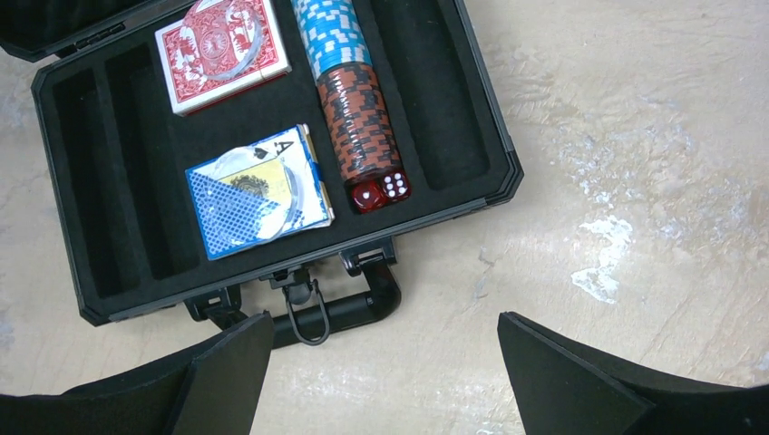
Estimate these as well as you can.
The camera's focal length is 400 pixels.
**To grab the lid at pixel (43, 24), do I steer left or right?
A: right
B: left**
B

**Give me the range from the camera to the lid at pixel (43, 24).
A: 30.6 cm
B: 14.3 cm
C: 65.5 cm
D: 6.7 cm**
A

